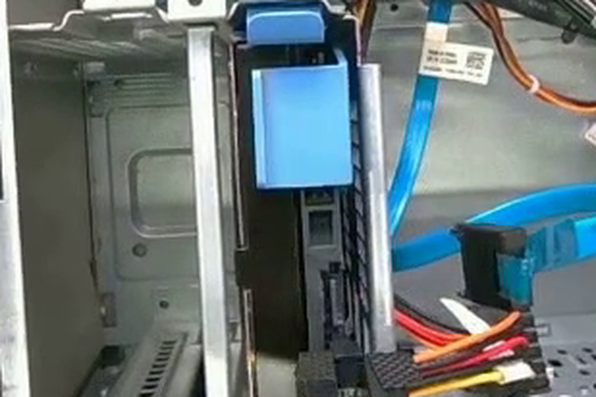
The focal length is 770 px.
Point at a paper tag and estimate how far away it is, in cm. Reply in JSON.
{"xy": [446, 58], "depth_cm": 26.6}
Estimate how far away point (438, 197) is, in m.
0.324
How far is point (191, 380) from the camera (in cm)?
25.7
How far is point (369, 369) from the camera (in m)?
0.152
